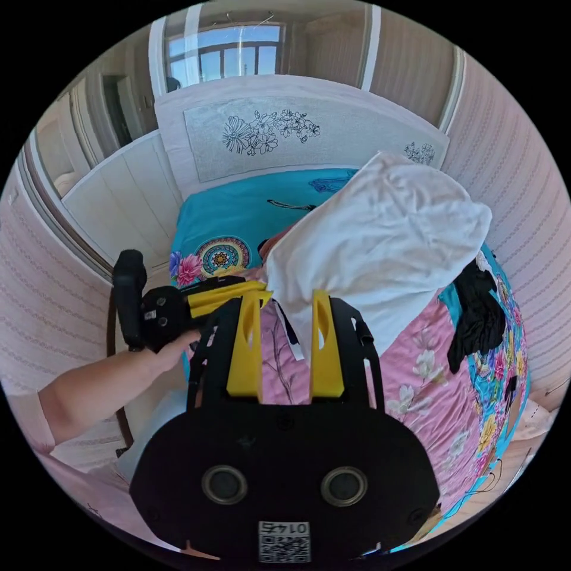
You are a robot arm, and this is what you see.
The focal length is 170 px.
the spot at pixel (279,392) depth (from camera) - 0.37 meters
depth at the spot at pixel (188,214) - 0.62 meters
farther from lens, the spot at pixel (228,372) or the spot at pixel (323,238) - the spot at pixel (323,238)
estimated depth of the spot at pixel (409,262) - 0.19 meters
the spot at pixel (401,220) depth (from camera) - 0.20 meters
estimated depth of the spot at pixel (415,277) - 0.18 meters
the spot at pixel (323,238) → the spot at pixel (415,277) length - 0.15 meters
